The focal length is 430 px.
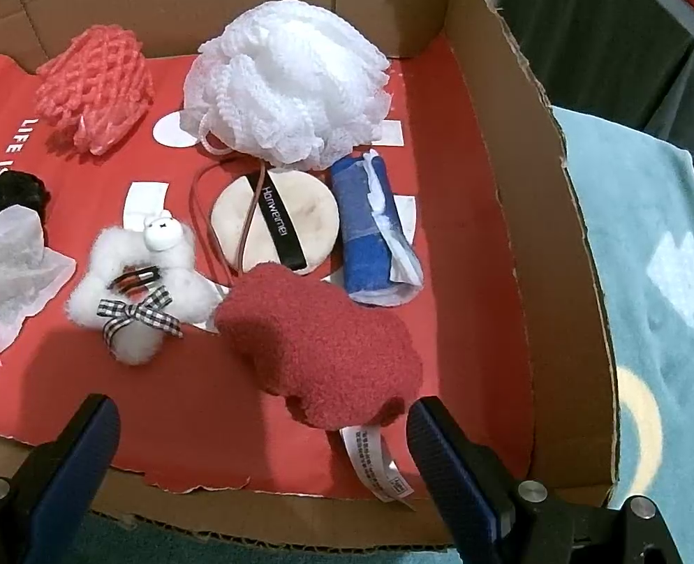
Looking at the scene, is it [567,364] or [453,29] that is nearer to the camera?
[567,364]

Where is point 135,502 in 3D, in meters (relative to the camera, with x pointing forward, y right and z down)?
(0.100, -0.057, 0.064)

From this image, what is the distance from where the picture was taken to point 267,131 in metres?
0.17

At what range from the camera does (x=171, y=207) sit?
18.3cm

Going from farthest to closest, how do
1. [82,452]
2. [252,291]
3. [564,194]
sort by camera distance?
[252,291]
[564,194]
[82,452]

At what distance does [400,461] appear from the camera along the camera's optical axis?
0.465 ft

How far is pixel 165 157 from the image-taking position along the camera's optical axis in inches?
7.80

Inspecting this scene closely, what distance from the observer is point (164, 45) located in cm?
23.5

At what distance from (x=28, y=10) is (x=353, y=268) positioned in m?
0.28

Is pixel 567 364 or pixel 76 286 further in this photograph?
pixel 76 286

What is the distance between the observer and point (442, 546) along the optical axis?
9.6 centimetres

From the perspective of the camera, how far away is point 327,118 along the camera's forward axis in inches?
6.67

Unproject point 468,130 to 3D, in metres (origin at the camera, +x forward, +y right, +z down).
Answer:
(0.194, 0.061, -0.071)

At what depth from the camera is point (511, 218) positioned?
0.16 meters

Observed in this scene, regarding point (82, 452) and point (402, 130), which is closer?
point (82, 452)

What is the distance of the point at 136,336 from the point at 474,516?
0.12 meters

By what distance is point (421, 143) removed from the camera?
0.21 m

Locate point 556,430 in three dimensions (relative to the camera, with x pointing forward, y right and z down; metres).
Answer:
(0.109, 0.062, 0.041)

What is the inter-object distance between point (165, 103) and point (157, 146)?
0.04 m

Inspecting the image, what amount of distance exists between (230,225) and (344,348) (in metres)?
0.07

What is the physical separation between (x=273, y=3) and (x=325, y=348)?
153 mm

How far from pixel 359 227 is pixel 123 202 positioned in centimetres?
11.2

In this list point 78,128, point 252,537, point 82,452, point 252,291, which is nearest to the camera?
point 82,452
